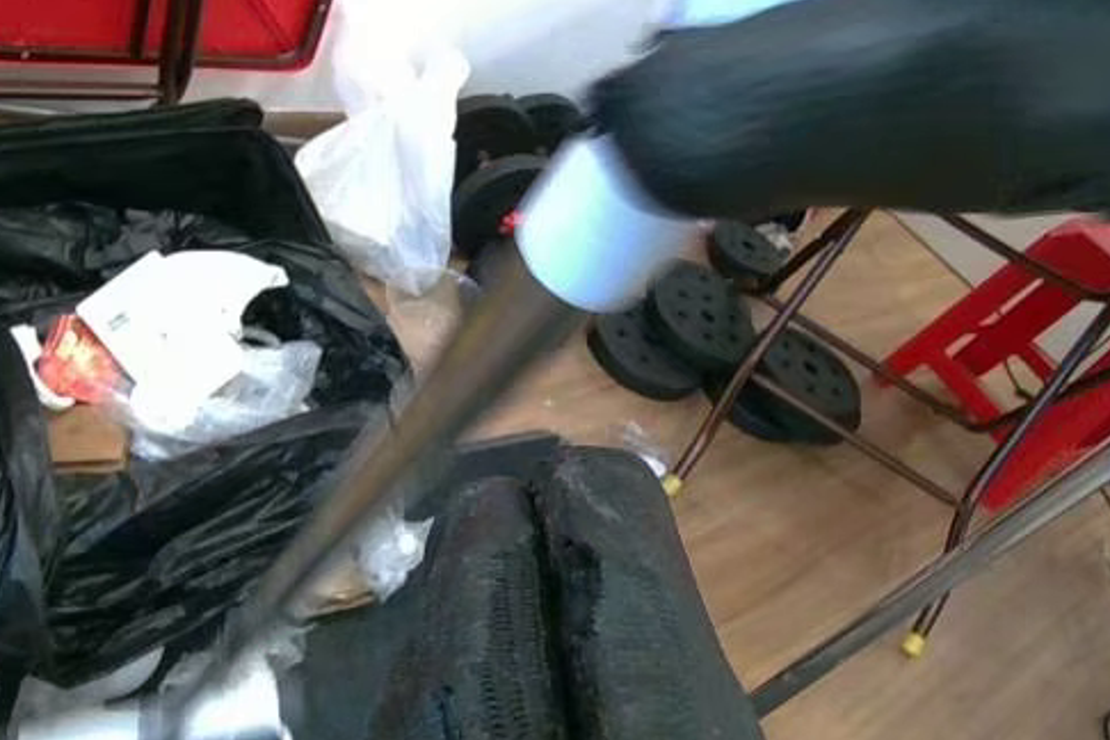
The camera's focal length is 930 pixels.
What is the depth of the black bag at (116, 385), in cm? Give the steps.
Actual size: about 46.0 cm
Edges: (22, 126), (204, 626)
Size in pixels = sqrt((204 - 22)^2 + (626 - 126)^2) = 532 px
Depth = focal length * actual size / size in pixels = 930 * 46.0 / 532 = 80.4 cm
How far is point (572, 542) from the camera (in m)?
0.079
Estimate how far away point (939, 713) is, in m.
1.199
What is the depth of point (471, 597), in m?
0.073
